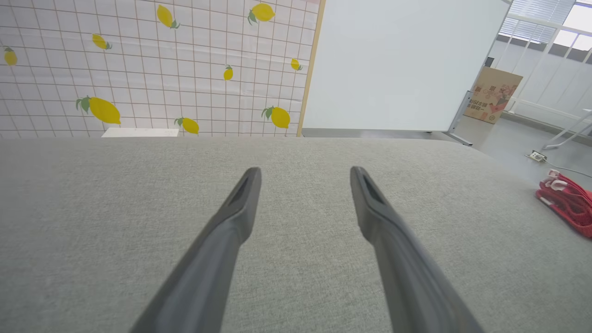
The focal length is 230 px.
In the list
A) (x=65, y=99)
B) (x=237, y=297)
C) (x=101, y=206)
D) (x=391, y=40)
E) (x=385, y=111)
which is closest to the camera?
(x=237, y=297)

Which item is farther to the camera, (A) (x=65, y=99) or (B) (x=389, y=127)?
(B) (x=389, y=127)

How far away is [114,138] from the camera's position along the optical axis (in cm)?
31.8

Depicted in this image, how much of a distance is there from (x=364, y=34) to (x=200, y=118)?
0.774 meters

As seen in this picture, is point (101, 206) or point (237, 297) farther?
point (101, 206)

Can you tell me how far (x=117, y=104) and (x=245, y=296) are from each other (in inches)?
32.03

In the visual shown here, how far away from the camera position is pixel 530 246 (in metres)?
0.253

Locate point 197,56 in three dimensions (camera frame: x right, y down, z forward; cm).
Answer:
(-30.8, -31.9, 70.6)

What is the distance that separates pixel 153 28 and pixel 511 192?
36.34 inches

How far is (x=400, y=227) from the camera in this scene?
7.2cm

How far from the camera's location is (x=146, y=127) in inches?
30.42

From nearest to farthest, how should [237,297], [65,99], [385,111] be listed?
[237,297]
[65,99]
[385,111]

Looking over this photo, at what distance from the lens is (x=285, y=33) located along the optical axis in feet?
2.456

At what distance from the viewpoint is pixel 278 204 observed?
23.9cm

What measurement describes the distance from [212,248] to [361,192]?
57 millimetres

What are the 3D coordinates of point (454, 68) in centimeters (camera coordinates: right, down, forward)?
(88.1, -49.4, 122.2)

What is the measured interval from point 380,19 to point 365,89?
305mm

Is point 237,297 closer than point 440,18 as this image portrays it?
Yes

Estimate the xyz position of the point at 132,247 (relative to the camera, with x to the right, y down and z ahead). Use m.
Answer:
(-0.126, 0.071, 0.172)

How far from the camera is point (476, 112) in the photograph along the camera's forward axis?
202.5cm

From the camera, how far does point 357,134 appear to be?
4.233ft

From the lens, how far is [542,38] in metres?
1.985
